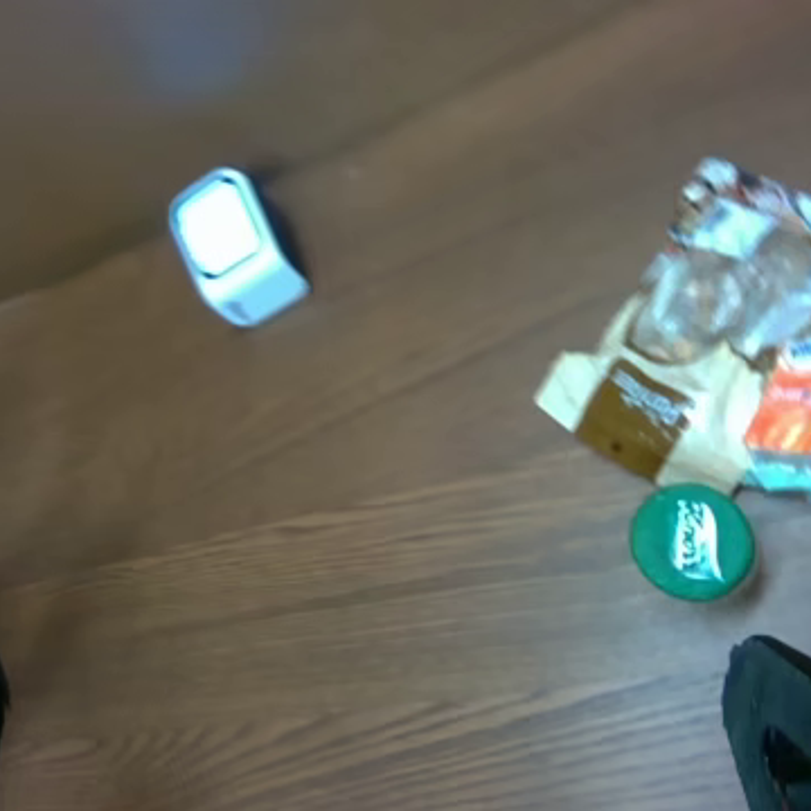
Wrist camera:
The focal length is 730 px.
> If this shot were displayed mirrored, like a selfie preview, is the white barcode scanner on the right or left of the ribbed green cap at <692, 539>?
right
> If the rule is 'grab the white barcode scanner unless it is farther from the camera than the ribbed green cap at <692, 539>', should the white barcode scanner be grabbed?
no
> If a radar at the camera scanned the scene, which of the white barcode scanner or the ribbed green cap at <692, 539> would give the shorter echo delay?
the ribbed green cap
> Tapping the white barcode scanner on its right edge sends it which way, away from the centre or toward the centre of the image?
away from the centre
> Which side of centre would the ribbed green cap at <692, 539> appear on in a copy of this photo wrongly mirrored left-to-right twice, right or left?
right
